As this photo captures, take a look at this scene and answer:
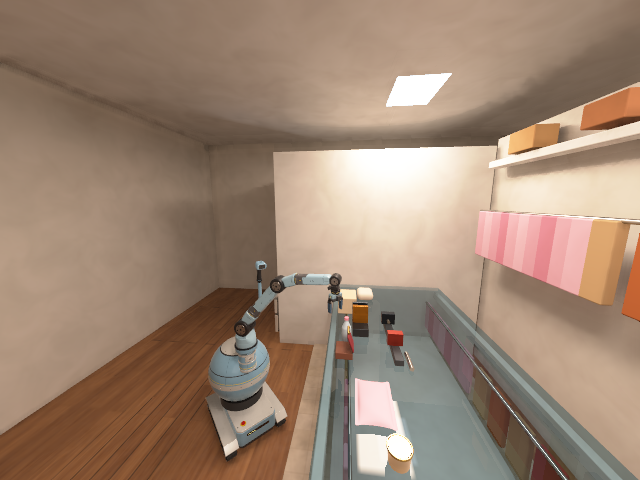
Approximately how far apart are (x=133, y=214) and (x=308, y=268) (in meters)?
2.584

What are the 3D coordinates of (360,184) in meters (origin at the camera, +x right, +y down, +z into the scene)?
(0.497, -0.681, 2.827)

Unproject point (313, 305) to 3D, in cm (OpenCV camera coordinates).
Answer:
(-8.9, 90.0, 316.3)

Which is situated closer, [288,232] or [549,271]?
[549,271]

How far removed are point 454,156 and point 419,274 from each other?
4.773ft

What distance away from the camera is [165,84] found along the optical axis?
2370mm

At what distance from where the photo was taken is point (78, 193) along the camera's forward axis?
8.445 feet

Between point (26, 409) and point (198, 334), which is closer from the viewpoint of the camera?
point (26, 409)

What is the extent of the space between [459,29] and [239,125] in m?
3.059

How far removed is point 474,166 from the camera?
104.22 inches

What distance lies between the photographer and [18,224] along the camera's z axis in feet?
6.915

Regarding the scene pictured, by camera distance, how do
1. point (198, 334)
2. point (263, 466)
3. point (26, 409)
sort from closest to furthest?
1. point (263, 466)
2. point (26, 409)
3. point (198, 334)

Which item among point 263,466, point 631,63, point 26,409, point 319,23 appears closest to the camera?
point 319,23

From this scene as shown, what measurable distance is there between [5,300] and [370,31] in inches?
147.73

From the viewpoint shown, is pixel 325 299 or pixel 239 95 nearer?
pixel 239 95

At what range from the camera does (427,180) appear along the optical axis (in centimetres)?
273.0

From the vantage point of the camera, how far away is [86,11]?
145.9cm

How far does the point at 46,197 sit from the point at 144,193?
114.9cm

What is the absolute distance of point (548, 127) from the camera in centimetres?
181.9

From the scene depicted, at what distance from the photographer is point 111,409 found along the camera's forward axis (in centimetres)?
226.2

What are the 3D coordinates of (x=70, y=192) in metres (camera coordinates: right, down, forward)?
(-2.708, -0.516, 2.500)

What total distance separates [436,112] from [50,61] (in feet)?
13.388

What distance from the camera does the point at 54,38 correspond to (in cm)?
169.8
